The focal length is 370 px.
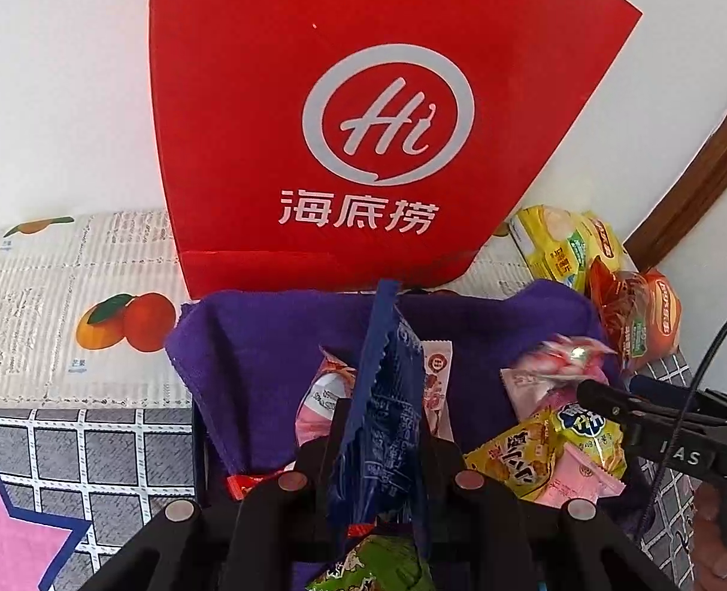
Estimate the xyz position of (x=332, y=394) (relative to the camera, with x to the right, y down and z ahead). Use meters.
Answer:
(-0.016, 0.050, 0.183)

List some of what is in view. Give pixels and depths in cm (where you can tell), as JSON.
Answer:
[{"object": "purple bin", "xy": [276, 344], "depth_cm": 22.9}, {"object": "blue packet", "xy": [384, 409]}]

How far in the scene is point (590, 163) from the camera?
375mm

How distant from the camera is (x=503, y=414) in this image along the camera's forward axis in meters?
0.26

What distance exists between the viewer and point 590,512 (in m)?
0.06

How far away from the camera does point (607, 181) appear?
16.07 inches

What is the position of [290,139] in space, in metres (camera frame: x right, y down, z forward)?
(-0.035, -0.075, 0.163)

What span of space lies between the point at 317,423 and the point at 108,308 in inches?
7.25

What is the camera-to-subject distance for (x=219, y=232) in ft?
0.68

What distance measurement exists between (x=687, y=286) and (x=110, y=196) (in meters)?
0.82

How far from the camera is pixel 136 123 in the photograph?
0.23 m

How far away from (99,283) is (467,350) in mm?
299

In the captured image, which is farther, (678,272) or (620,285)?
(678,272)

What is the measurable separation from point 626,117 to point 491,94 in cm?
31.4

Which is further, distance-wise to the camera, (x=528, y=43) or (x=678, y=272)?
(x=678, y=272)

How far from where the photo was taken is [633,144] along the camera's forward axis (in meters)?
0.35

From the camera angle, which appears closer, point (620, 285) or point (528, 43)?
point (528, 43)

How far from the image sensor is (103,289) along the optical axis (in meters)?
0.24
